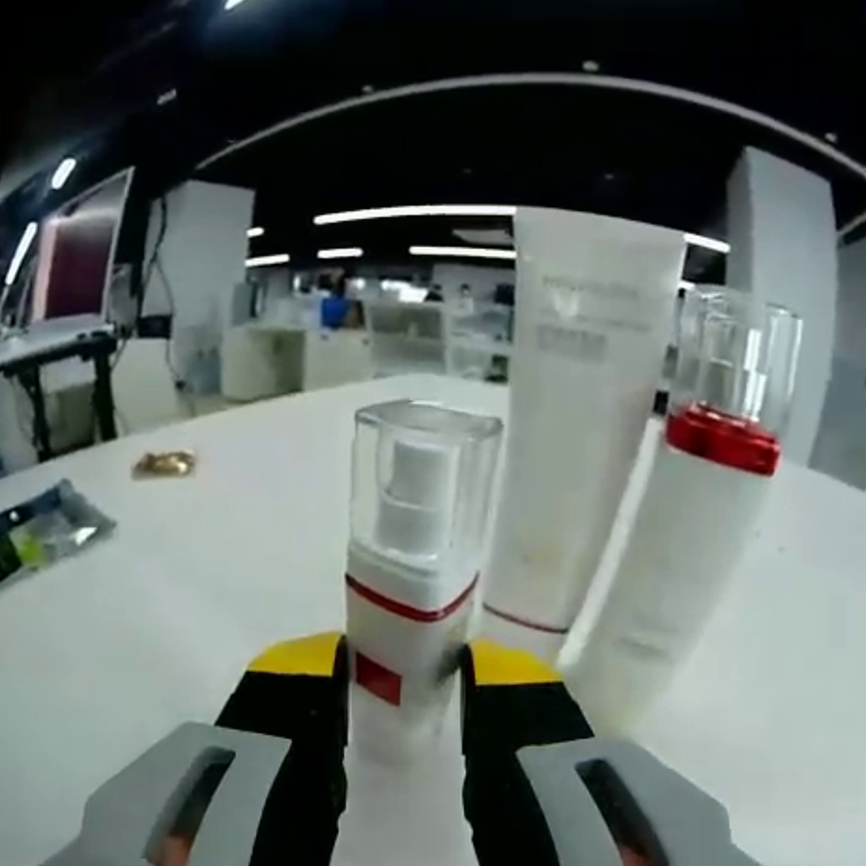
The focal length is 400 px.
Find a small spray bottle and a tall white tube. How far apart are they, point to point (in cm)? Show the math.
Small spray bottle: pixel (425, 459), depth ≈ 7.6 cm
Tall white tube: pixel (595, 300), depth ≈ 10.6 cm
Offset in the image plane ≈ 7.3 cm
Depth offset = 10.6 - 7.6 = 3.0 cm
Total distance = √(offset in the image plane² + depth offset²) = √(7.3² + 3.0²) = 7.9 cm
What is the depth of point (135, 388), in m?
1.605
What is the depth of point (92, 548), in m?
0.196
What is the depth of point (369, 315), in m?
1.873
